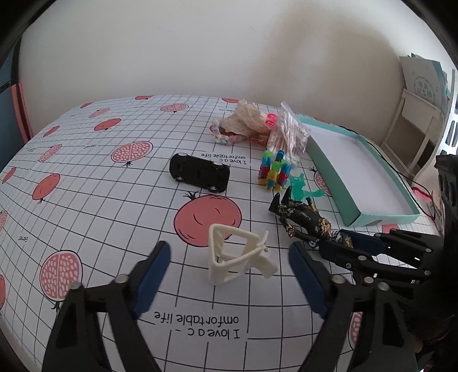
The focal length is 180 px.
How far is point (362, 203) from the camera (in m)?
0.223
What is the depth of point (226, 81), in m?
0.483
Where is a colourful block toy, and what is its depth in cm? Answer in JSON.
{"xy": [273, 171], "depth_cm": 20.1}
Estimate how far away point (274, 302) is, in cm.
12.6
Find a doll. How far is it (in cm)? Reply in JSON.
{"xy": [246, 122], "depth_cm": 26.6}
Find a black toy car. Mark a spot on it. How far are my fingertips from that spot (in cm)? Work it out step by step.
Where the fingertips would meet: pixel (228, 242), depth ≈ 13.1 cm
Black toy car: pixel (200, 173), depth ≈ 19.6 cm
Forward = object depth - fingertip depth = 19.6 - 13.1 = 6.5 cm
Right of the fingertips ≈ -3.2 cm
Down from the fingertips ≈ -6.1 cm
Distance = √(forward² + right² + down²) = √(6.5² + (-3.2)² + (-6.1)²) = 9.5 cm
